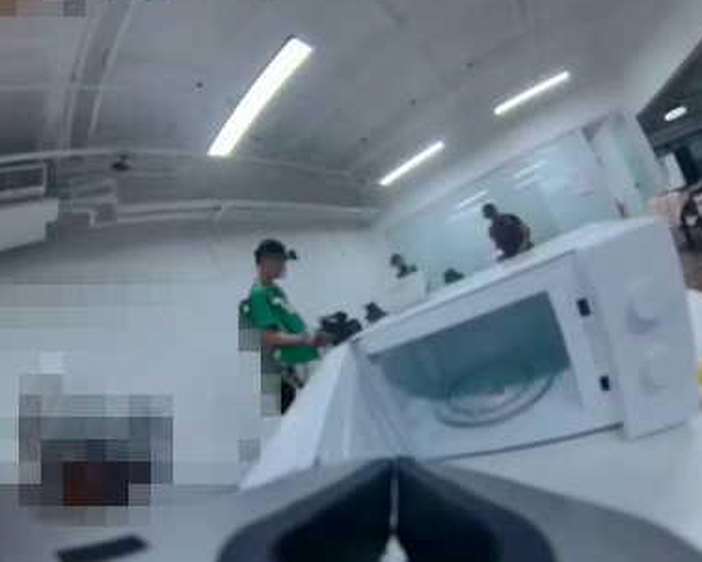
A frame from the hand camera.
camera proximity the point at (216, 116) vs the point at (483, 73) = The point at (216, 116).
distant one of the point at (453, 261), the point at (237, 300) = The point at (453, 261).
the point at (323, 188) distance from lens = 16.6 feet.
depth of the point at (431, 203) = 17.9 feet.
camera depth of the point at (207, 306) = 10.1 feet.
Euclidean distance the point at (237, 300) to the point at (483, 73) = 16.2 feet.
